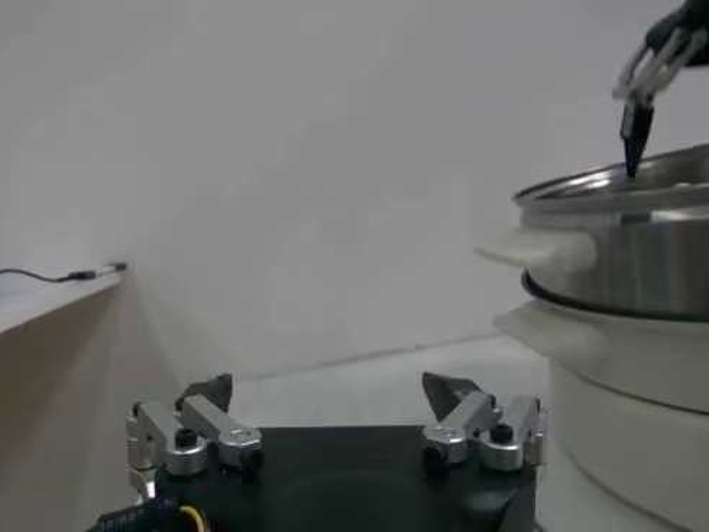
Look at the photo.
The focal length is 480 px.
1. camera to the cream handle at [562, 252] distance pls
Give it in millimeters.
290mm
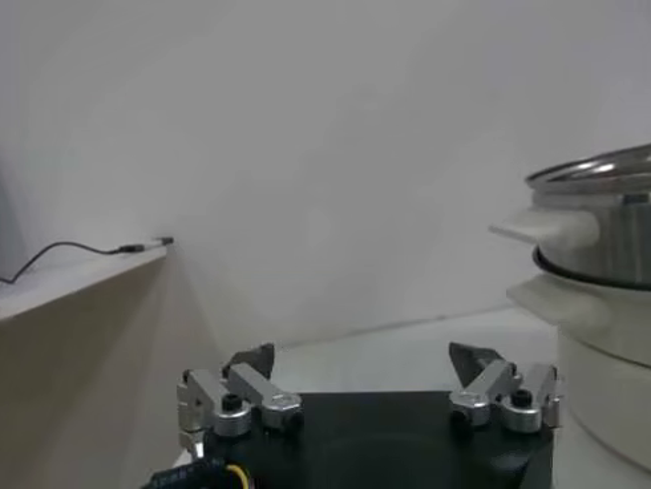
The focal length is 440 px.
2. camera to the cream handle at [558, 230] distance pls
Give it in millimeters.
292mm
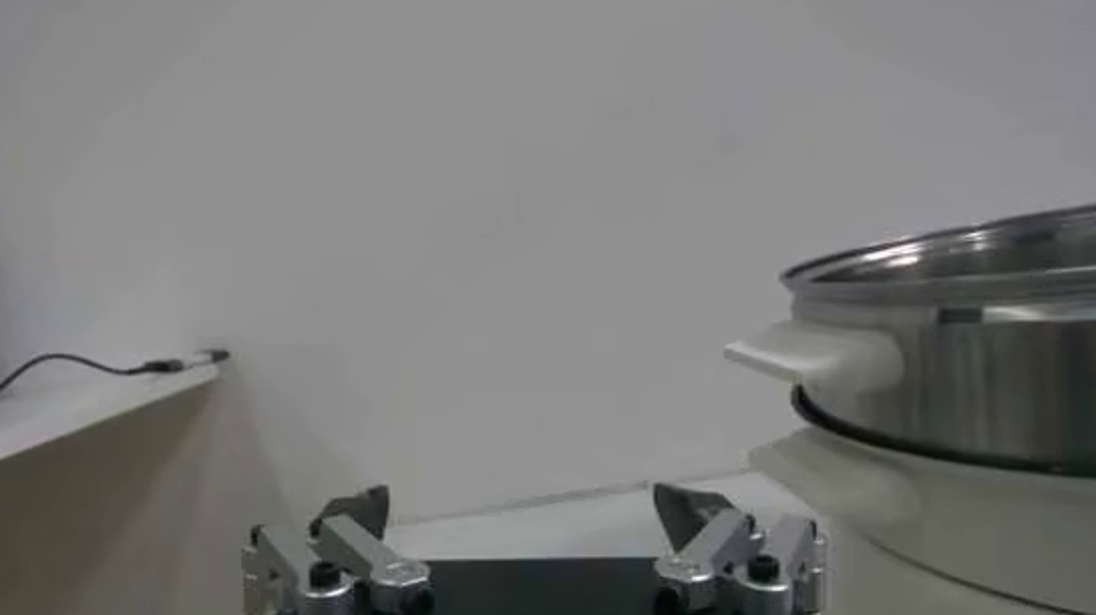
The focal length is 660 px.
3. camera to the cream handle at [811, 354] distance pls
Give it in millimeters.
284mm
